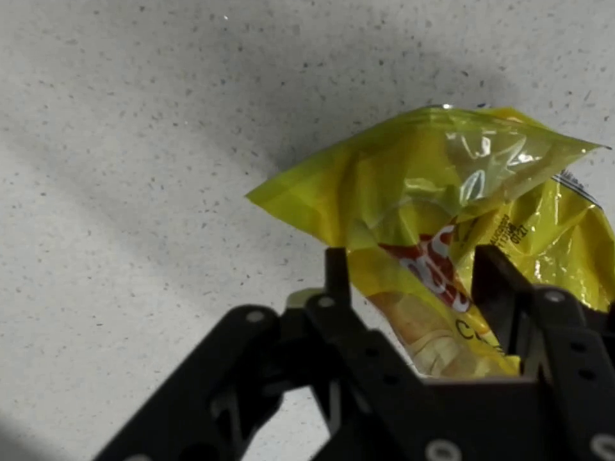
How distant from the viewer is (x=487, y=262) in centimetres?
15.3

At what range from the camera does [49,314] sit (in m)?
0.298

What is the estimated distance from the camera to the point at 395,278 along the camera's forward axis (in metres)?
0.187

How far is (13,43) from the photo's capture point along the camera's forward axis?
214 mm

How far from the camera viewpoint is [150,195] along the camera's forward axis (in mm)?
239

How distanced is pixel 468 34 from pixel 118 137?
16.1 cm

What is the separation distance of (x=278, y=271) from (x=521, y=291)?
5.44 inches

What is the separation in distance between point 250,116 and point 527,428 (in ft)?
0.537

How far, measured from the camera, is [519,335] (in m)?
0.131

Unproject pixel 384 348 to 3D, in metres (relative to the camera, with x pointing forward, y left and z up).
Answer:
(0.098, -0.016, -0.025)

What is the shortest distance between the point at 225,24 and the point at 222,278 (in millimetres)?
128

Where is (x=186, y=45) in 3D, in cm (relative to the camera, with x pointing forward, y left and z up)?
(19.8, 5.0, 7.7)

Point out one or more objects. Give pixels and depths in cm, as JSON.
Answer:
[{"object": "yellow bag", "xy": [418, 205], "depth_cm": 16.8}]

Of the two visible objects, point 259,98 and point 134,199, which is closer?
point 259,98

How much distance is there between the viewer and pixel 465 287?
186 millimetres

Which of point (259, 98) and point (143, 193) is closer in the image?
point (259, 98)

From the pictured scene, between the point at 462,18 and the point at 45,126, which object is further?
the point at 45,126

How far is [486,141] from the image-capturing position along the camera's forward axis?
0.524ft
